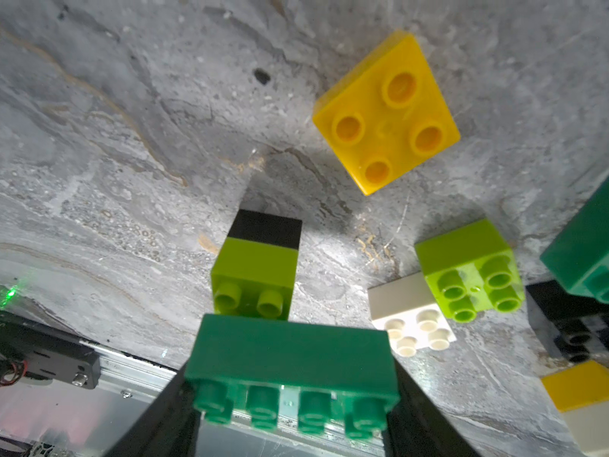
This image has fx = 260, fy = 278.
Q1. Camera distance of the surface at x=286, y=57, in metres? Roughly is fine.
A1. 0.08 metres

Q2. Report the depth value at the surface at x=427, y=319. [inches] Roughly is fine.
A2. 5 inches

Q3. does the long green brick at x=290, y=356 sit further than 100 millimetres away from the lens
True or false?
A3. False

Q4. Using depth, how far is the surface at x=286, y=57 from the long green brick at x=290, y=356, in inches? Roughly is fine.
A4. 3 inches

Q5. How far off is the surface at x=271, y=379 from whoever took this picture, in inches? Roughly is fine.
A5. 3 inches

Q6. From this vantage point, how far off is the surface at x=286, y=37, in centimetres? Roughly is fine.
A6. 8 centimetres

